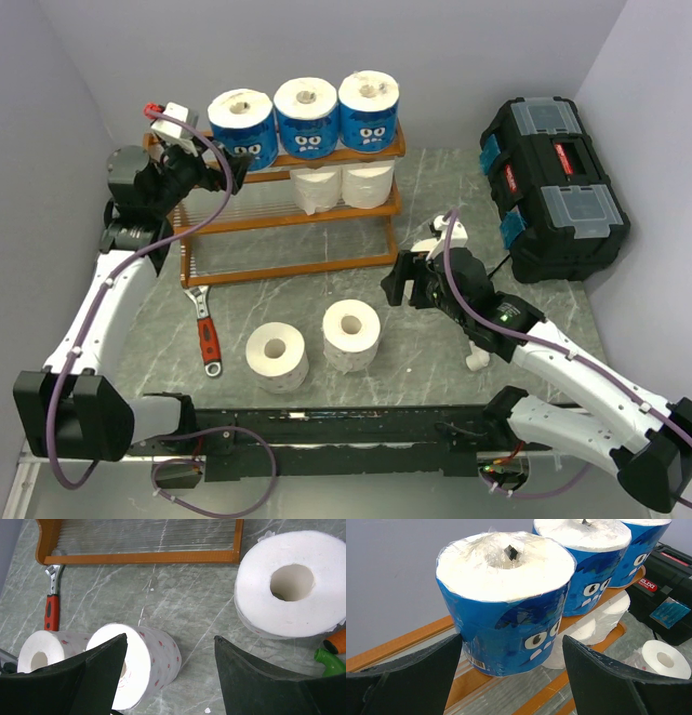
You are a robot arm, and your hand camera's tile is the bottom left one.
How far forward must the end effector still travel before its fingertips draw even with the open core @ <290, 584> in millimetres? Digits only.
78

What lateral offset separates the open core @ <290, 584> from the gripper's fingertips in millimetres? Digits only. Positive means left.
-137

